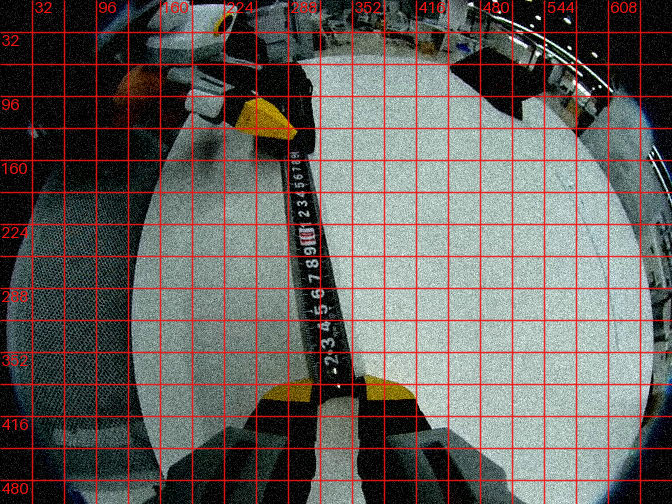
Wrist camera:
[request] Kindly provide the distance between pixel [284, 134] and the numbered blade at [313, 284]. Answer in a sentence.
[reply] They're about 12.6cm apart.
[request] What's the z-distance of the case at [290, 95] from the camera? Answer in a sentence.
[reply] Its depth is about 14.9cm.
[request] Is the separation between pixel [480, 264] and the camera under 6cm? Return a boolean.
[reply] false
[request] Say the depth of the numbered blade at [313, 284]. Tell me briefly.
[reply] Somewhere near 12.1cm.
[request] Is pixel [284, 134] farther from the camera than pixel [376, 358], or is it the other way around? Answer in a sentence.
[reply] Pixel [284, 134] is the farther one.
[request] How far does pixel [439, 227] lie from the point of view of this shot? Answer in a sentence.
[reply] It's roughly 15.5cm from the lens.
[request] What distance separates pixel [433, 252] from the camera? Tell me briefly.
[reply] Maybe 14.9cm.
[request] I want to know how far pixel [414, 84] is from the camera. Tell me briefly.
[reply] Around 24.0cm.
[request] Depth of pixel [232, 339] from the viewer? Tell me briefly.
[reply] Roughly 13.4cm.
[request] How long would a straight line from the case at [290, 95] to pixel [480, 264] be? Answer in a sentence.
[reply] I get 21.1cm.
